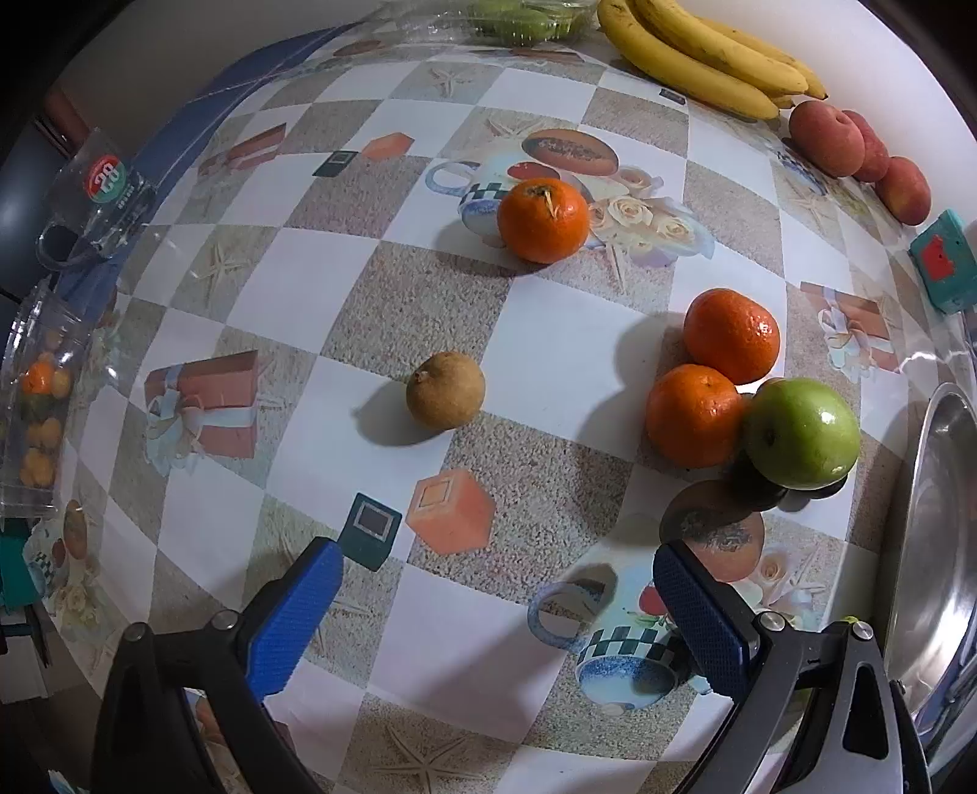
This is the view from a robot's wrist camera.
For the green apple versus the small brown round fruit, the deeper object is the small brown round fruit.
